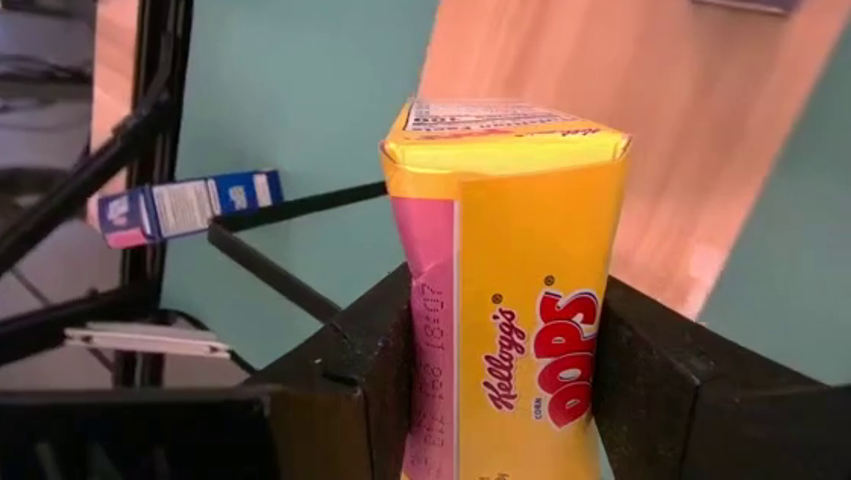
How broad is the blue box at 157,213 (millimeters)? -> 39 millimeters.
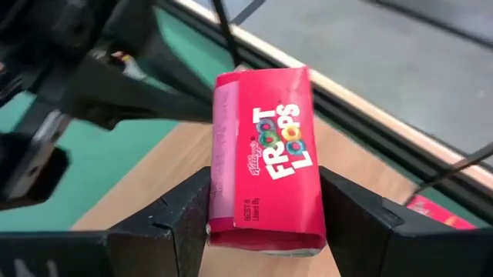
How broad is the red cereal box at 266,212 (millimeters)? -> 39 millimeters.
